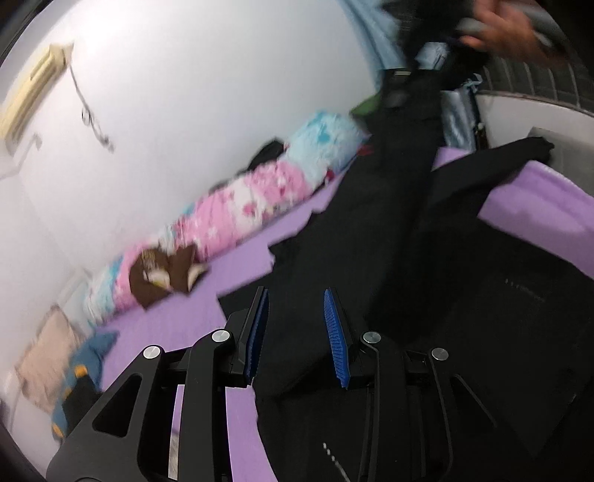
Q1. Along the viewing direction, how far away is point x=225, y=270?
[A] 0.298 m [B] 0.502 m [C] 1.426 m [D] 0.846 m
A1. [D]

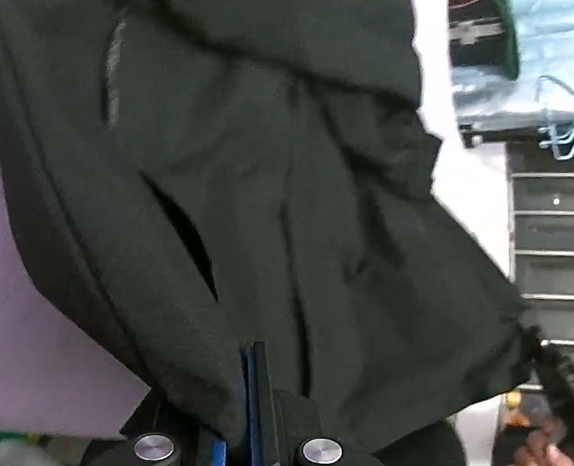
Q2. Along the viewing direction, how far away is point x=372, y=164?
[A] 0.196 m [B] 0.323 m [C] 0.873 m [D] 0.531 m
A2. [D]

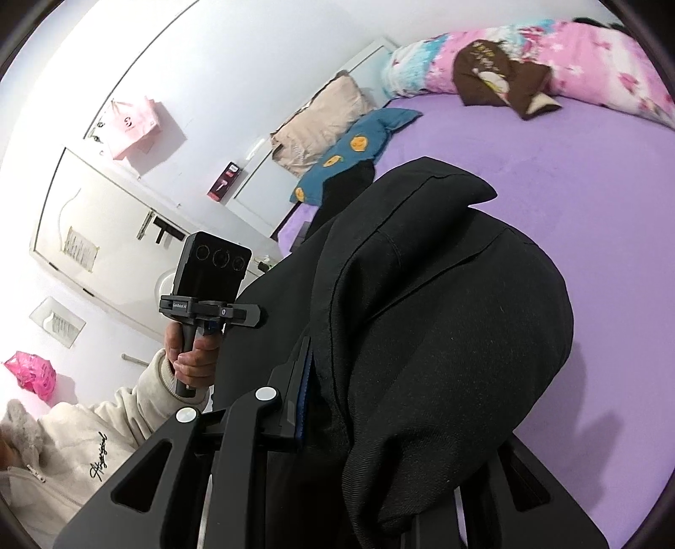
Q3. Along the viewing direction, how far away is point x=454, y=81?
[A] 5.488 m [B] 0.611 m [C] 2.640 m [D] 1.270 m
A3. [B]

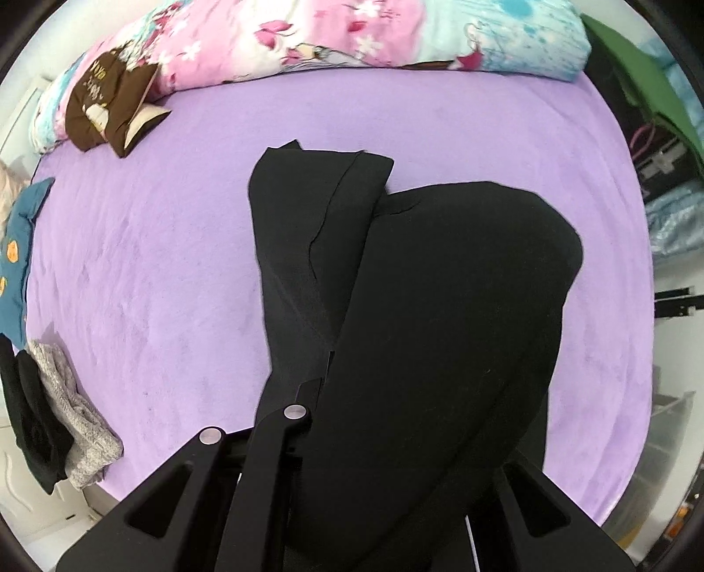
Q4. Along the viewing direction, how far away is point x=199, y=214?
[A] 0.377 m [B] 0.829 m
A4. [A]

